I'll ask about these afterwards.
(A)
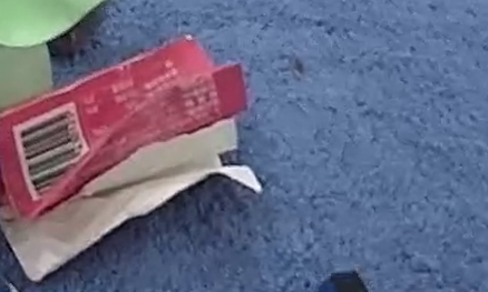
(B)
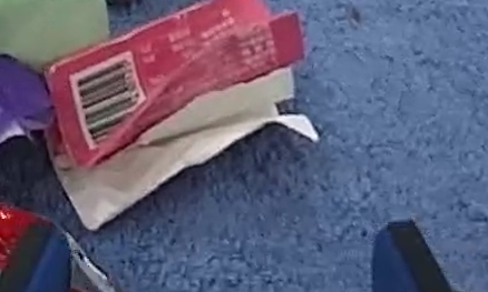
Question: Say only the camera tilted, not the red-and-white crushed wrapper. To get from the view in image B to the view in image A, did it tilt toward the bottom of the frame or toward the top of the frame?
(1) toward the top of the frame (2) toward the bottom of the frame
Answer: 1

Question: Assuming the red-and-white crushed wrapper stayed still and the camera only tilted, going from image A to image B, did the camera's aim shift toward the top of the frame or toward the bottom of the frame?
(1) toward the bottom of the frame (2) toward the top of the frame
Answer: 1

